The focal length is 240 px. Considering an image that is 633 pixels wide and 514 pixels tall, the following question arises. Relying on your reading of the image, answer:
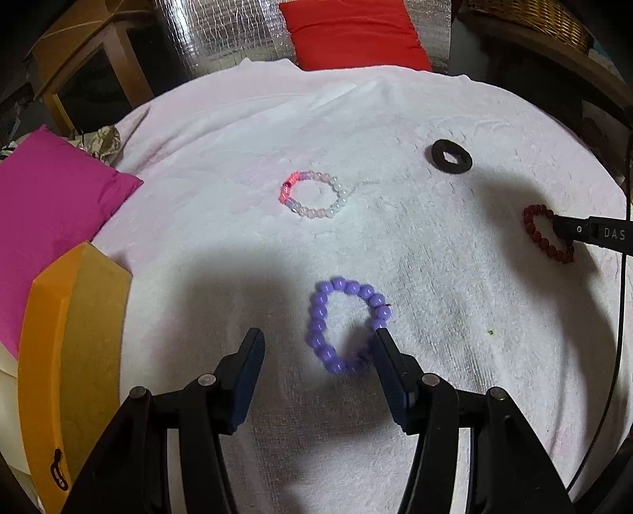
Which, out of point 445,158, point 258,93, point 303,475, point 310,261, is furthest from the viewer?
point 258,93

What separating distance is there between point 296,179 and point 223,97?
1.037 ft

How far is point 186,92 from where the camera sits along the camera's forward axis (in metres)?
0.339

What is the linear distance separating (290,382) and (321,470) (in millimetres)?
54

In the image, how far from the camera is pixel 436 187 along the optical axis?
183mm

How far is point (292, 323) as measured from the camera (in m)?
0.144

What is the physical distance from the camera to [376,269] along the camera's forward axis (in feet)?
0.515

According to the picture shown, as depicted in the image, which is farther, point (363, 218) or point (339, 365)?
point (363, 218)

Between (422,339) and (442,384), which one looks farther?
(422,339)

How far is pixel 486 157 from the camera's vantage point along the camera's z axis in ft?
0.637

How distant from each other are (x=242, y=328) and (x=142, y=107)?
57.5 cm

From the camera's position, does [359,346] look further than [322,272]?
No

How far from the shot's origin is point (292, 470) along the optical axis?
0.098 m

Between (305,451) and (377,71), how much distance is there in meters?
0.618

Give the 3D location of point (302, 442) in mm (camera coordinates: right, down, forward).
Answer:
(-7, 91, 107)

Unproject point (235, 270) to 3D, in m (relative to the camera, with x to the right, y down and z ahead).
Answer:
(-0.058, -0.001, 0.169)

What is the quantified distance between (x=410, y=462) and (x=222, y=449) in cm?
10.5

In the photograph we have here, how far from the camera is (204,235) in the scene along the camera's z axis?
0.194m

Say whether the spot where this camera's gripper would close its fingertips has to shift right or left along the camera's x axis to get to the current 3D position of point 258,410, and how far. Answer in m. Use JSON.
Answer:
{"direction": "left", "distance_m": 0.032}

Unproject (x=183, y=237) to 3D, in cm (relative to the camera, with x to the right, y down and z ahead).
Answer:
(-12.1, -3.2, 19.8)

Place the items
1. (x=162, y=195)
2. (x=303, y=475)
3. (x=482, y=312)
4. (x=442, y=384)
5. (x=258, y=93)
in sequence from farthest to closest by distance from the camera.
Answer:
(x=258, y=93) → (x=162, y=195) → (x=482, y=312) → (x=303, y=475) → (x=442, y=384)

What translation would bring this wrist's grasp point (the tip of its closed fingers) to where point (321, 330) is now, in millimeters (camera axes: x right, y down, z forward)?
(3, -1, 9)

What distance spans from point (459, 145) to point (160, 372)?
13.68 inches

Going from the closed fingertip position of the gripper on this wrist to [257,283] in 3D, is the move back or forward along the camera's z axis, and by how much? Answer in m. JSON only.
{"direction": "forward", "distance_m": 0.031}

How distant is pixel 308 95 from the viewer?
0.342 metres

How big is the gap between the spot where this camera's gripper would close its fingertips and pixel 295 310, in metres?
0.024

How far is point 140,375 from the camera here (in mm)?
135
